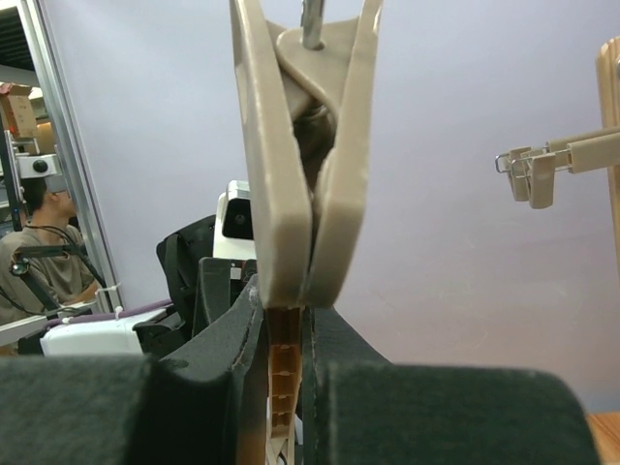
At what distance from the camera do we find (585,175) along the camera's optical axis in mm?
666

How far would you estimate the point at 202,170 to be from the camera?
0.728 metres

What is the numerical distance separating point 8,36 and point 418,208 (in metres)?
4.617

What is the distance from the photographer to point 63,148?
73.0 centimetres

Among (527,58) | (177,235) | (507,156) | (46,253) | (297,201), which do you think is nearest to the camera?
(297,201)

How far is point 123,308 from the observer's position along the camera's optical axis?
80.9 cm

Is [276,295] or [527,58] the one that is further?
[527,58]

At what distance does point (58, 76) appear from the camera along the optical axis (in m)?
0.715

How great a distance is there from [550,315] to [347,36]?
76.8 cm

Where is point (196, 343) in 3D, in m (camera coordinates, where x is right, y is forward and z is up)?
(-0.024, 0.086, -0.023)

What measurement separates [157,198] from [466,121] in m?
0.546

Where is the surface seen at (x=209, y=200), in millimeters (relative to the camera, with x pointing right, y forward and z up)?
(-178, 738, 58)

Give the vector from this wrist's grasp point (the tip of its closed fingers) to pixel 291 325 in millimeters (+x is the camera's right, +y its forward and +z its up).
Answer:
(2, -40, -5)

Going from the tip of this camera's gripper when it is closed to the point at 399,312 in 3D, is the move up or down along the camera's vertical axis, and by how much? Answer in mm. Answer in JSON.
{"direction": "down", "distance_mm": 125}

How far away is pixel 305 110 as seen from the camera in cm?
8.8

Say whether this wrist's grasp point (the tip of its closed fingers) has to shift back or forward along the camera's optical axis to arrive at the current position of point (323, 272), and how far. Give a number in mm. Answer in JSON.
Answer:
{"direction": "back", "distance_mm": 69}

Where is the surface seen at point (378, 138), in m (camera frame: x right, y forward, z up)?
(0.113, 0.689, 0.156)

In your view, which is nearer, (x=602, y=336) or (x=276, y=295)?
(x=276, y=295)

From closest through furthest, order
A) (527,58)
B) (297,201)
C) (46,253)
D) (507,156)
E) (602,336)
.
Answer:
(297,201) < (507,156) < (527,58) < (602,336) < (46,253)

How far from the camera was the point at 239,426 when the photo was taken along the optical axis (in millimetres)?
72

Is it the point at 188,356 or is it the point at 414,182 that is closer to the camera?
the point at 188,356

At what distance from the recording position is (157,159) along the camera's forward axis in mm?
734

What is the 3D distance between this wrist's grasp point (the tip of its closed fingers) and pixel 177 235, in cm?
25.9

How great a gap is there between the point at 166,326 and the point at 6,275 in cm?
118.6

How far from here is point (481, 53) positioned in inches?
25.25

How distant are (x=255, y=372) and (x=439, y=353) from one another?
73.8 centimetres

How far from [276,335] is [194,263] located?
273mm
